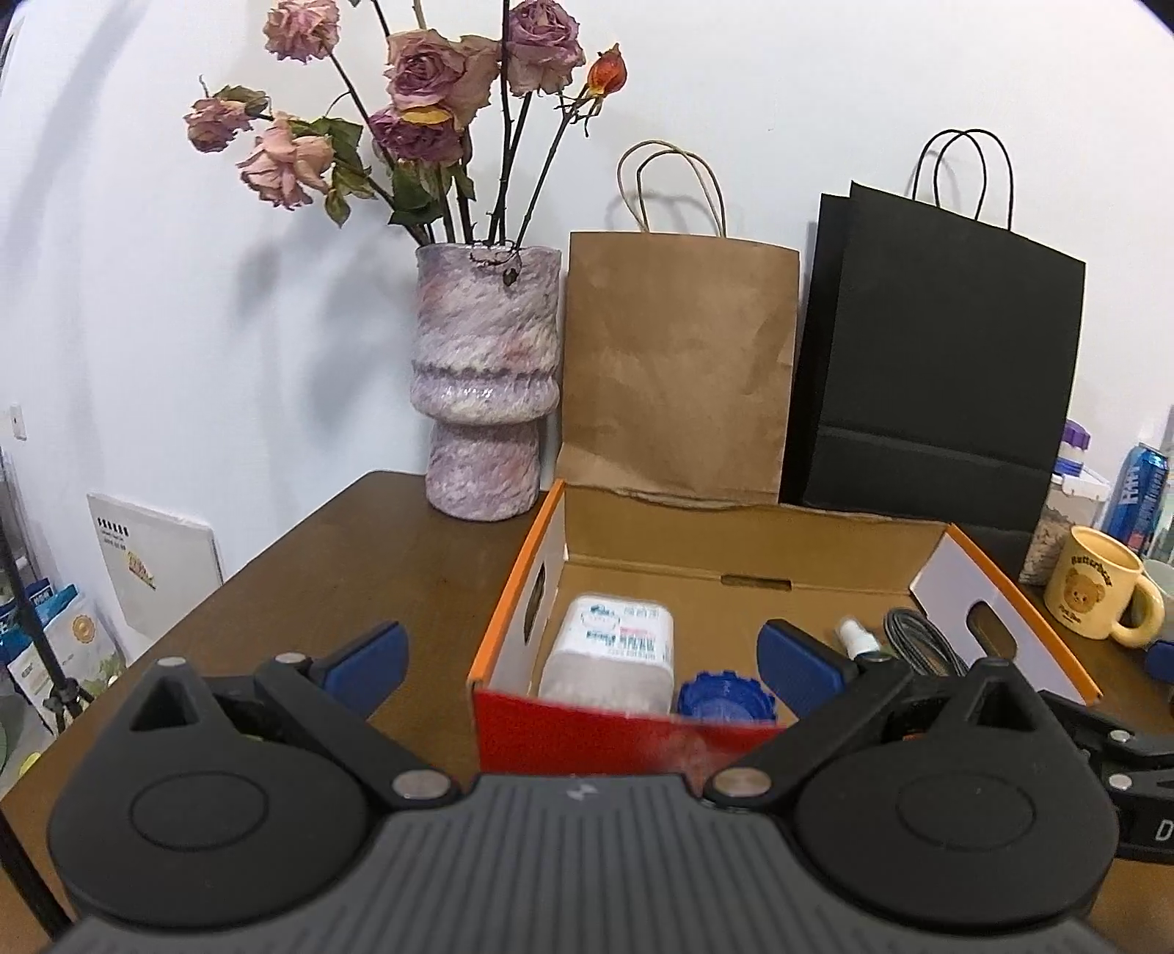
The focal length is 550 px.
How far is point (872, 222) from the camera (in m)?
0.349
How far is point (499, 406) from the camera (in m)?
0.438
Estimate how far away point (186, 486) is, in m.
0.702
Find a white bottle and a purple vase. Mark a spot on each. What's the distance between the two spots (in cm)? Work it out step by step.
White bottle: pixel (613, 647), depth ≈ 27.2 cm
Purple vase: pixel (486, 343), depth ≈ 41.8 cm
Difference in the image plane ≈ 21.7 cm
Depth difference = 41.8 − 27.2 = 14.6 cm
Straight-line distance = √(difference in the image plane² + depth difference²) = √(21.7² + 14.6²) = 26.2 cm
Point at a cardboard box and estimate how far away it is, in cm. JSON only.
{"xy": [727, 571], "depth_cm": 42.5}
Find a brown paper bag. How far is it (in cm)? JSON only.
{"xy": [679, 326], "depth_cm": 45.1}
